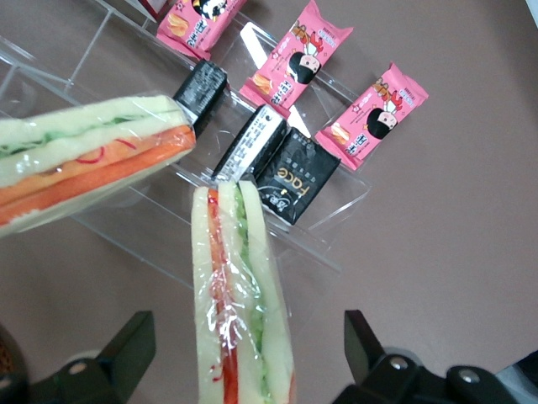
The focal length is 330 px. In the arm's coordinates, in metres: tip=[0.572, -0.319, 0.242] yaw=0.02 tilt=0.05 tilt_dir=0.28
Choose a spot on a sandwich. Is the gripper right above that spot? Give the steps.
Sandwich: pixel (237, 316)
Spot straight below the gripper: (253, 283)
Error right in the image ~ -0.009 m
Error up in the image ~ -0.014 m
Image right, in the arm's axes = (cos(yaw), sin(yaw)) = (cos(0.02), sin(0.02)) = (1.000, 0.020)
Image up, in the arm's axes = (-sin(yaw), cos(yaw)) = (-0.020, 1.000)
Move = error right * image right + error up * image up = -0.009 * (1.000, 0.020) + (-0.014) * (-0.020, 1.000) = (-0.009, -0.014) m
Target = tip + move = (0.572, -0.319) + (-0.009, -0.014) = (0.563, -0.333) m
Length of the move = sqrt((-0.009)**2 + (-0.014)**2) = 0.017 m
Lined up (within 0.02 m)? 0.017 < 0.02, so yes
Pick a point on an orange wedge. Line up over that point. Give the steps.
Orange wedge: pixel (88, 180)
Spot straight below the gripper: (253, 283)
Error right in the image ~ -0.093 m
Error up in the image ~ 0.064 m
Image right, in the arm's axes = (cos(yaw), sin(yaw)) = (cos(0.02), sin(0.02)) = (1.000, 0.020)
Image up, in the arm's axes = (-sin(yaw), cos(yaw)) = (-0.020, 1.000)
Move = error right * image right + error up * image up = -0.093 * (1.000, 0.020) + 0.064 * (-0.020, 1.000) = (-0.094, 0.062) m
Target = tip + move = (0.572, -0.319) + (-0.094, 0.062) = (0.478, -0.257) m
Length of the move = sqrt((-0.094)**2 + 0.062**2) = 0.113 m
Lined up to begin with (within 0.02 m)? 0.113 >= 0.02, so no
